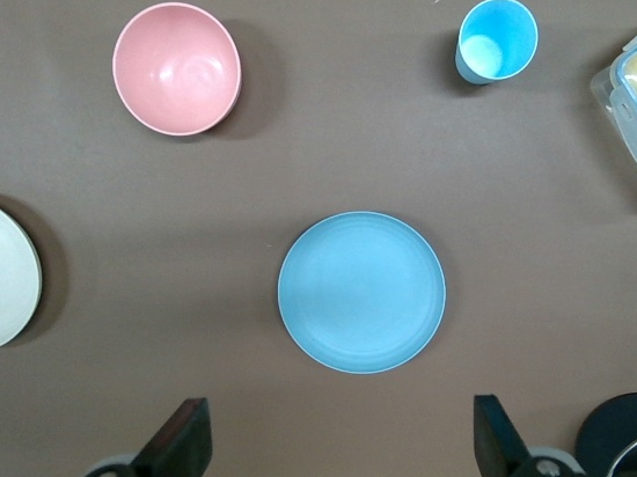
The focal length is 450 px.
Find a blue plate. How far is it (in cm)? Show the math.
Location: (361, 291)
Endpoints: (277, 292), (446, 292)
Apparent size = 446 − 277 = 169 px
True size ≈ 20.6 cm
Distance from the camera = focal length × true size / apparent size = 450 × 20.6 / 169 = 54.9 cm
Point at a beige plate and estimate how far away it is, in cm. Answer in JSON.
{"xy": [14, 278], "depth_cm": 53.4}
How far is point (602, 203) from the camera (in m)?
0.535
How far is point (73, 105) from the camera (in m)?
0.526
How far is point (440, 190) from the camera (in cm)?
53.6
